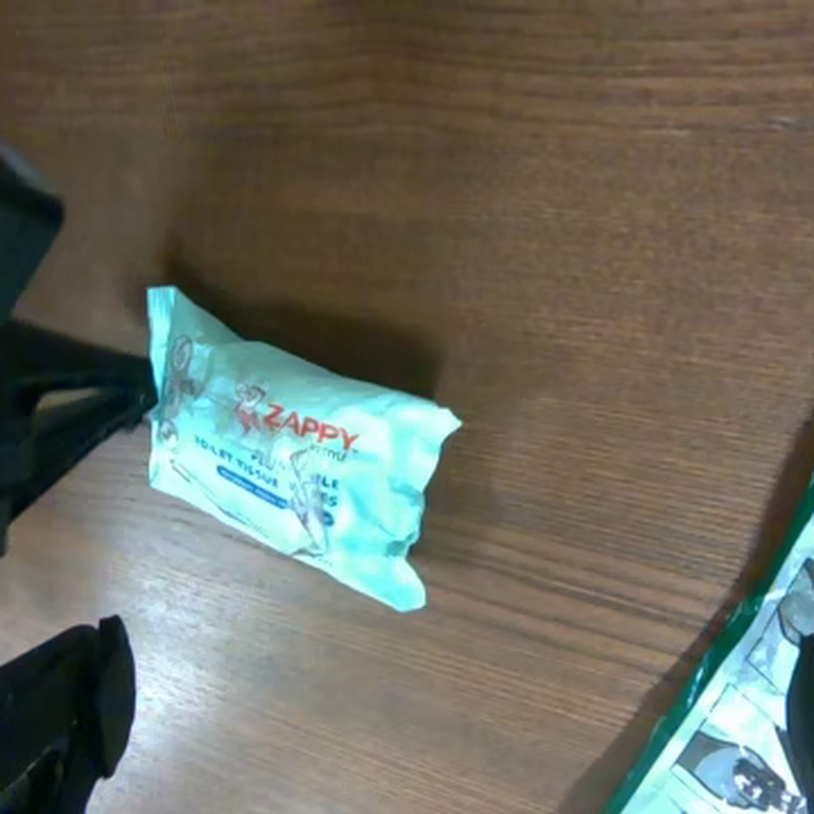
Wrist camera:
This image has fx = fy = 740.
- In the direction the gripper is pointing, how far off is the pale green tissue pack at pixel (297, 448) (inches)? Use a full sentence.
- Along the tool axis, the pale green tissue pack at pixel (297, 448) sits beyond the tool tip by 5.4 inches.
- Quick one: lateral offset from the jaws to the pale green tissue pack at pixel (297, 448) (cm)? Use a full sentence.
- Centering the tool tip on the pale green tissue pack at pixel (297, 448) calls for a sideways translation of 4.8 centimeters to the left.
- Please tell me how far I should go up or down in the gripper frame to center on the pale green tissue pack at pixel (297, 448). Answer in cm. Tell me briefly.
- Shift 4.0 centimeters down.
